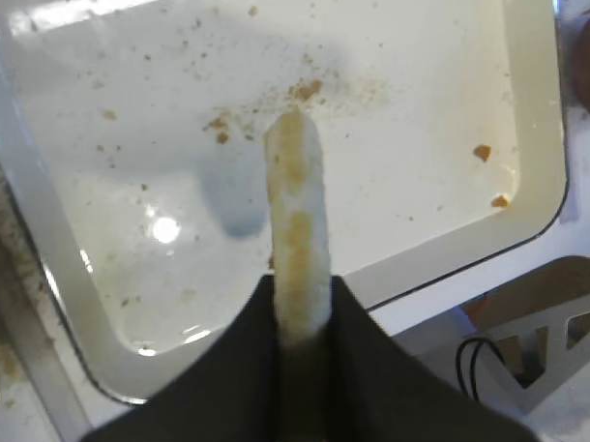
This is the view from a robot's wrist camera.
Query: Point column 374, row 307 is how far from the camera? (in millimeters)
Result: Around 238 millimeters.
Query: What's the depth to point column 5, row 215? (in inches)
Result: Roughly 7.9 inches from the viewpoint.
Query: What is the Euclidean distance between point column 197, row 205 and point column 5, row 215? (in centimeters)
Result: My estimate is 7.8 centimeters.
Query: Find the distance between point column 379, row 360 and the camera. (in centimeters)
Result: Maybe 7.8 centimeters.
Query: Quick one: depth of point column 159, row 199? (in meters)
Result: Approximately 0.214 meters.
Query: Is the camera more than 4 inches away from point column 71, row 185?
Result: yes
